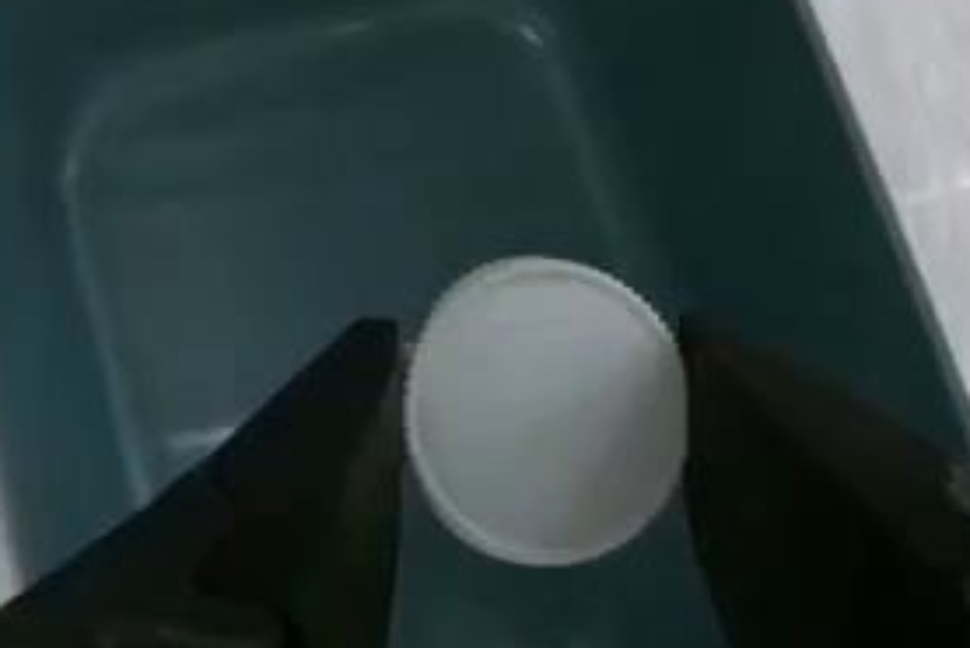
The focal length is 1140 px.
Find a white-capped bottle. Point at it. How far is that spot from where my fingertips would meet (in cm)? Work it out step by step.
Where the fingertips would meet: pixel (560, 380), depth ≈ 10.9 cm
White-capped bottle: pixel (537, 411), depth ≈ 9.9 cm
Ahead = object depth - fingertip depth = 9.9 - 10.9 = -1.0 cm
Right of the fingertips ≈ -0.3 cm
Down from the fingertips ≈ 0.1 cm
Distance = √(ahead² + right² + down²) = √((-1.0)² + (-0.3)² + 0.1²) = 1.0 cm
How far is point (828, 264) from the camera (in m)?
0.187
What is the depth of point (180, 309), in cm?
23.3
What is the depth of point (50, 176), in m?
0.229
